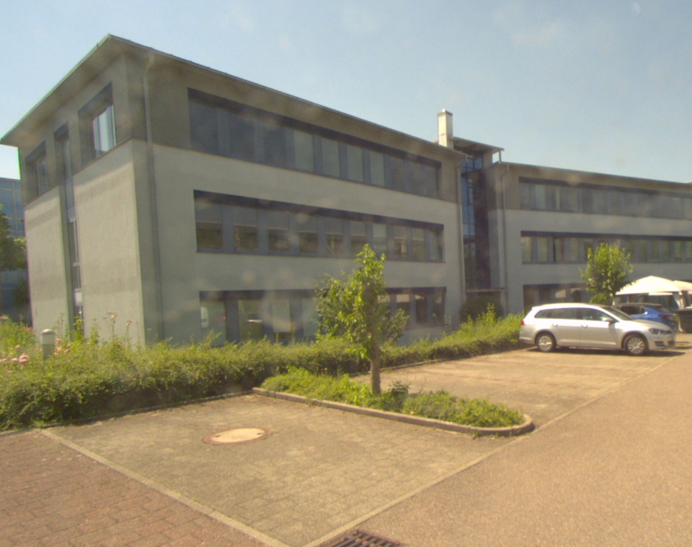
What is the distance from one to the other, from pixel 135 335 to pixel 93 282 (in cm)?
395

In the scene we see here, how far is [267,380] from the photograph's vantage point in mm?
9139

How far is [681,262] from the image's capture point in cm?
3035

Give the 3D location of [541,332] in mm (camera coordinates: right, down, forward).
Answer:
(5978, 1752, 13575)

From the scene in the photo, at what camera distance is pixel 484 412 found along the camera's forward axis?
6046 millimetres

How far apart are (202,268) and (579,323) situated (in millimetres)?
11890

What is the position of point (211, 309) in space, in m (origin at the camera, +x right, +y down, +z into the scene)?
(-4.07, 1.21, 17.21)

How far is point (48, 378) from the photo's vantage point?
26.7 ft

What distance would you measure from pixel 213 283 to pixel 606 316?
12364 millimetres

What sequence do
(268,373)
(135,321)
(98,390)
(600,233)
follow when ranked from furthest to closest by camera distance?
(600,233)
(135,321)
(268,373)
(98,390)

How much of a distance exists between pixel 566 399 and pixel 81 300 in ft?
59.5

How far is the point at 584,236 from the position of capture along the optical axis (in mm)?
28496

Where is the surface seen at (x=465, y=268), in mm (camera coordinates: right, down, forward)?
(6563, -309, 25282)

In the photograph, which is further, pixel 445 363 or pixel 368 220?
pixel 368 220

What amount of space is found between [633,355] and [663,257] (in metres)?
24.4

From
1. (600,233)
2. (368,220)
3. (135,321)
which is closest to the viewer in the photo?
(135,321)

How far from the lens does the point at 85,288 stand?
64.9 feet

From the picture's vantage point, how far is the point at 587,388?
312 inches

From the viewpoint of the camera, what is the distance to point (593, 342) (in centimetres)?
1212

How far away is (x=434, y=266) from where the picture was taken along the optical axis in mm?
23718

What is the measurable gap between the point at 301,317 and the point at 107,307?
603 centimetres

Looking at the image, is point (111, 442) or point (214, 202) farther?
point (214, 202)

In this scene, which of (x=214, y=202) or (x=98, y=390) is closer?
(x=98, y=390)
